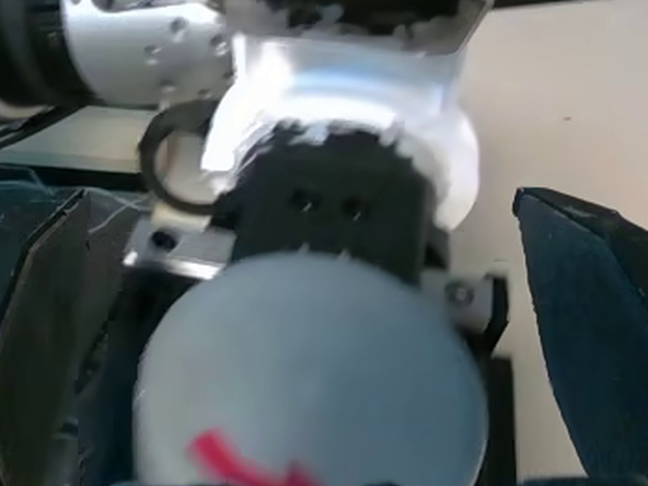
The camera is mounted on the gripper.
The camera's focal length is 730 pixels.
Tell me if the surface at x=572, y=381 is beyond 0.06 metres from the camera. Yes
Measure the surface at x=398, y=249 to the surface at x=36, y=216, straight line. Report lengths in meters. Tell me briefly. ~0.077 metres
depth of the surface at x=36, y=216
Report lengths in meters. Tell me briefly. 0.106 metres from the camera.
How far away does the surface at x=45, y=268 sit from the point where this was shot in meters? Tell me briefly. Looks like 0.100 metres.
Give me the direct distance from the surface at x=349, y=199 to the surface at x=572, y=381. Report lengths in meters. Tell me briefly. Best guess: 0.068 metres.
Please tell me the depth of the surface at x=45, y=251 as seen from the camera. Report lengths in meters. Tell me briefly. 0.101 metres.
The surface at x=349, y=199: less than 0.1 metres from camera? No
